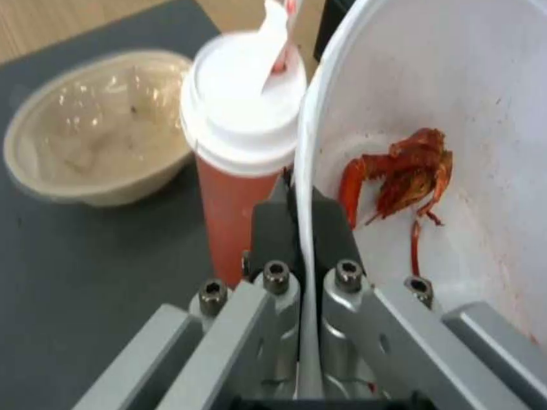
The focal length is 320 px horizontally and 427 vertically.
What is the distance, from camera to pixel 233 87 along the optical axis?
19.8cm

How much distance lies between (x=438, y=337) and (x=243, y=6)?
23.00 inches

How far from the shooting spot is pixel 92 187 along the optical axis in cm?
28.3

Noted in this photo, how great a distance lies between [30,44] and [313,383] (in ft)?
1.825

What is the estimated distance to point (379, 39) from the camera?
0.160 meters

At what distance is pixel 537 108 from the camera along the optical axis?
178 millimetres

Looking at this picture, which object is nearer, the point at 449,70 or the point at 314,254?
the point at 314,254

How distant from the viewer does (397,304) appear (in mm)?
77

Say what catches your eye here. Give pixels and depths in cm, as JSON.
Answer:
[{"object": "red scraps", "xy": [405, 172], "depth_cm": 19.7}]

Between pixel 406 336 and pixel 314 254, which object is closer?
pixel 406 336

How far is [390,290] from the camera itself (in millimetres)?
80

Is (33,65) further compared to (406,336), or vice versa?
(33,65)

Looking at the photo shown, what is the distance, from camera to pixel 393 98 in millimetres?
188

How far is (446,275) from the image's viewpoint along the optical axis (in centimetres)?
20.5

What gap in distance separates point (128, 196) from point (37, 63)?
0.856 ft

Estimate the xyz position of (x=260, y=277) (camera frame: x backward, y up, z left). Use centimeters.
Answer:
(-9.6, -1.6, 0.4)

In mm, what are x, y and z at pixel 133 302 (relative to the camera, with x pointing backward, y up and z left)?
(-320, -75, 144)

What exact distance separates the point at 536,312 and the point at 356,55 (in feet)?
0.531
